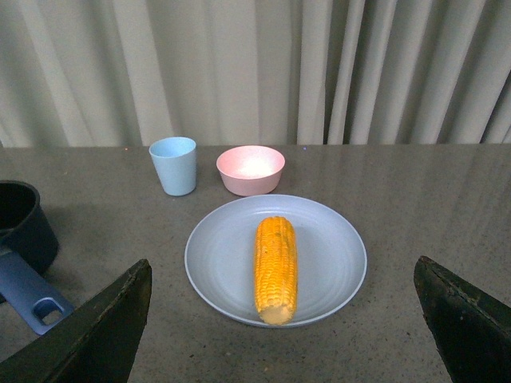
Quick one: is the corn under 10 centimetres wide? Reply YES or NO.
YES
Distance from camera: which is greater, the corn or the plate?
The plate, I'd say.
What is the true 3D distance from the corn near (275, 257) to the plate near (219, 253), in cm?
It's about 10.8 centimetres.
